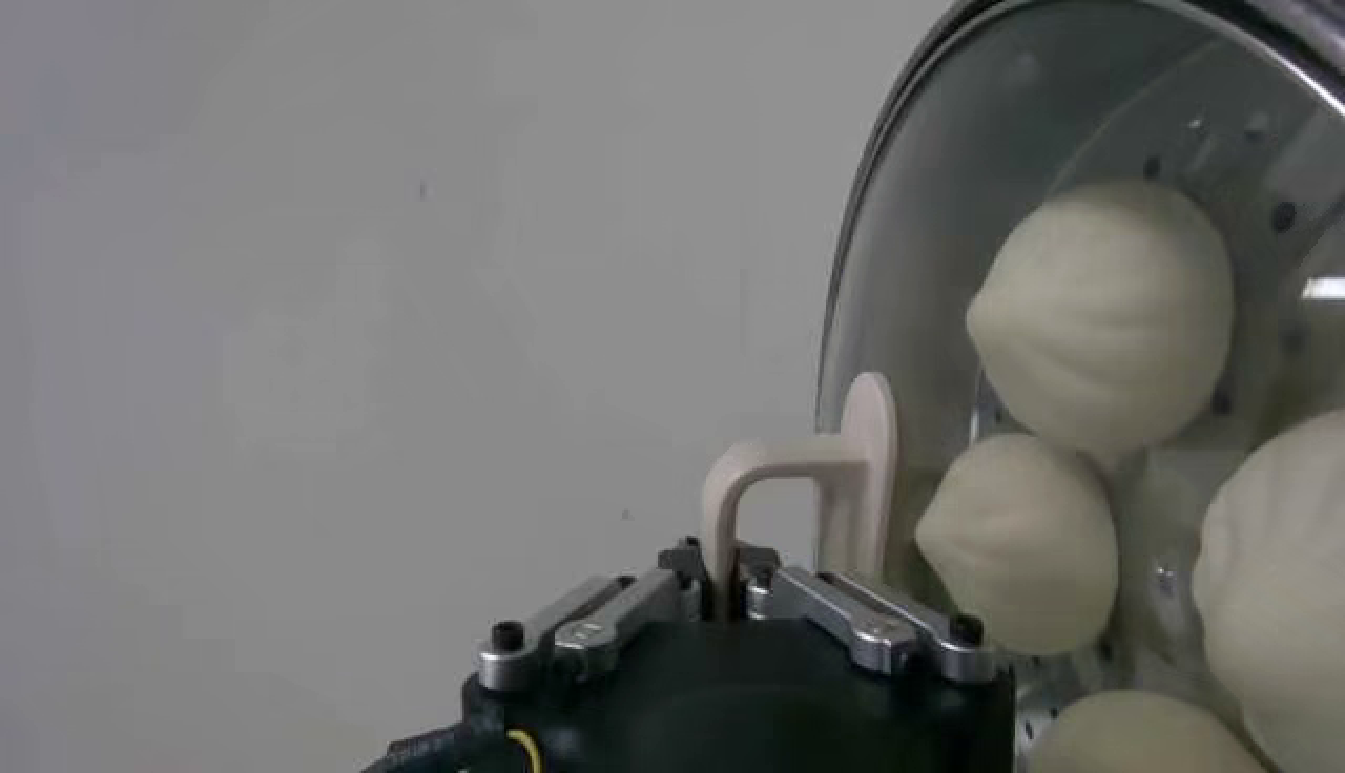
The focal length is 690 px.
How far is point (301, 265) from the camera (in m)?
0.470
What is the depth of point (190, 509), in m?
0.490
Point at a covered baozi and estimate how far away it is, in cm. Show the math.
Position in the image: (1100, 316)
Opposite edges: (1043, 438), (1176, 192)
Size in the image = sqrt((1176 - 1043)^2 + (438 - 192)^2) = 280 px
True size ≈ 7.3 cm
Depth = focal length * true size / size in the image = 690 * 7.3 / 280 = 18.0 cm
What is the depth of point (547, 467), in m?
0.487
